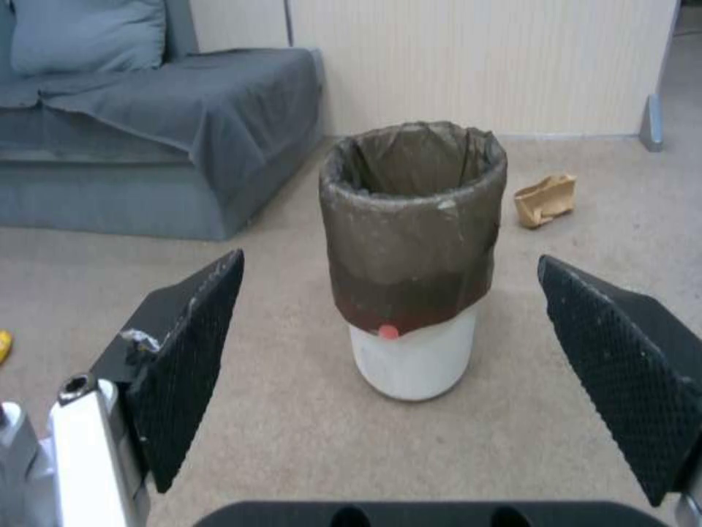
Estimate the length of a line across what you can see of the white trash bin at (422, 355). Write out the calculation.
True size ≈ 16.9 cm
Edge pixels: (357, 367), (471, 347)
Apparent size = √((471 − 357)² + (367 − 347)²) = 116 px
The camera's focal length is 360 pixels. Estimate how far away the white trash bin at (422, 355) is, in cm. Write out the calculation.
Distance from the camera = focal length × true size / apparent size = 360 × 16.9 / 116 = 52.4 cm
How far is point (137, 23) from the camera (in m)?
1.30
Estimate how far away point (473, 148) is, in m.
0.54
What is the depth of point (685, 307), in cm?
63.6
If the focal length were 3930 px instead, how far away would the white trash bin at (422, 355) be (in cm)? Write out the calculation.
Distance from the camera = focal length × true size / apparent size = 3930 × 16.9 / 116 = 572.6 cm
